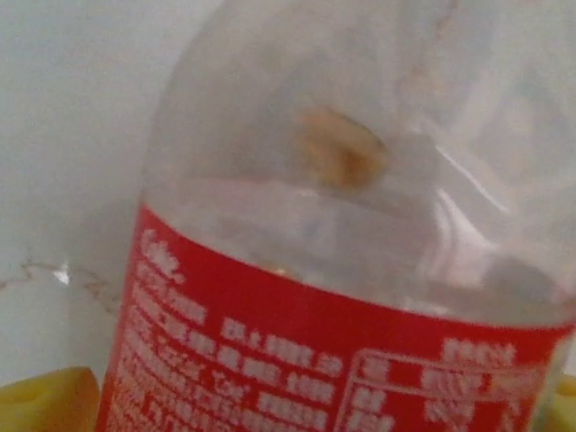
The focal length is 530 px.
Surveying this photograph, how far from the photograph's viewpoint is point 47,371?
109 mm

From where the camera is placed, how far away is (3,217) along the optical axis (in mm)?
104

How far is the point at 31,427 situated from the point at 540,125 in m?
0.104

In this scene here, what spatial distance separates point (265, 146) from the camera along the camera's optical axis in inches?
3.84

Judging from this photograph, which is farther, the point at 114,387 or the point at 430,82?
the point at 430,82

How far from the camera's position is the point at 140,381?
6.6cm

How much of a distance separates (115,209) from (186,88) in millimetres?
28

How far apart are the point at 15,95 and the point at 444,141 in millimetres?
84

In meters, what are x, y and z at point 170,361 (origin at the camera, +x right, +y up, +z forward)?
(-0.014, -0.017, 0.063)

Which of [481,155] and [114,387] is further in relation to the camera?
[481,155]

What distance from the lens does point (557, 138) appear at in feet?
0.352

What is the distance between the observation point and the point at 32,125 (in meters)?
0.101

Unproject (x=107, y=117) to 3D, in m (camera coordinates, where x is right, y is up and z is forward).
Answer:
(-0.035, 0.019, 0.101)

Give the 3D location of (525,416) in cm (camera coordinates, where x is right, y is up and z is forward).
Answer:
(3.0, -2.5, 6.7)

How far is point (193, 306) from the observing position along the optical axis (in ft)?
0.201

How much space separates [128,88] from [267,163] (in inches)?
1.22

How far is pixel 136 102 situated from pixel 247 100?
0.072 feet

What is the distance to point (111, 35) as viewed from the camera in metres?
0.098

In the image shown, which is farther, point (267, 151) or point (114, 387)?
point (267, 151)

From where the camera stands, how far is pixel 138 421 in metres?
0.065

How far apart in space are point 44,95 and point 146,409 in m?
0.066
